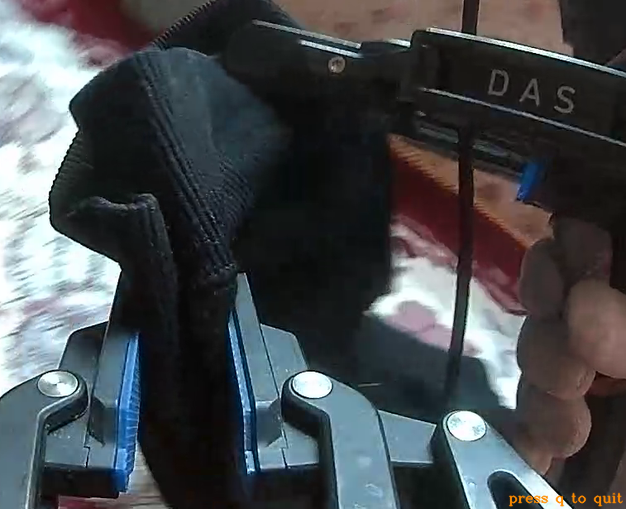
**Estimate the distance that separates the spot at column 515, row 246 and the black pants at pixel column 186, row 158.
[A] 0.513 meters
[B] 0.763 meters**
[A]

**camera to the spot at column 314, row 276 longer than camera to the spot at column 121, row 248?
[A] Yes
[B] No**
[A]

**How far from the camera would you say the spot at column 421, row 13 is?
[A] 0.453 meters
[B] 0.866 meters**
[A]

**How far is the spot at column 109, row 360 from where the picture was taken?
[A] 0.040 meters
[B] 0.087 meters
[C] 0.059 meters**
[B]

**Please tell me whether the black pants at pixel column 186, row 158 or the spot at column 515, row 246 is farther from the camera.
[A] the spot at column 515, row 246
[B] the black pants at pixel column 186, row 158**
[A]

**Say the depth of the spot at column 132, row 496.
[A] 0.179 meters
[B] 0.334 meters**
[A]

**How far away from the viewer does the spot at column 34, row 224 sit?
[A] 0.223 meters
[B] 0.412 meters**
[A]

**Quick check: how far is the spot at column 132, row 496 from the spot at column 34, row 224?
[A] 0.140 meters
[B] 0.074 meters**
[A]

